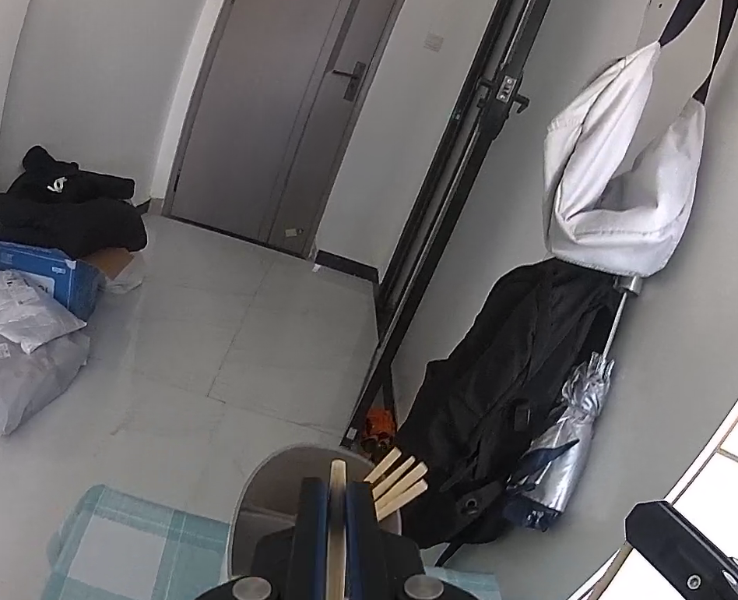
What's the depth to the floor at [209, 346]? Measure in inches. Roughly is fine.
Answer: 58
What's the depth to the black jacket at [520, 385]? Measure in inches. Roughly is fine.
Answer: 21
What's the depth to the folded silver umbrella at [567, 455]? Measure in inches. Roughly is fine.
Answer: 20
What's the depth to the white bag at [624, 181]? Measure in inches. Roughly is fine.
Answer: 20
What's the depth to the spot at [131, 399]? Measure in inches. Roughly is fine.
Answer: 43
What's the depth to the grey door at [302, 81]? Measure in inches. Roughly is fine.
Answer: 88
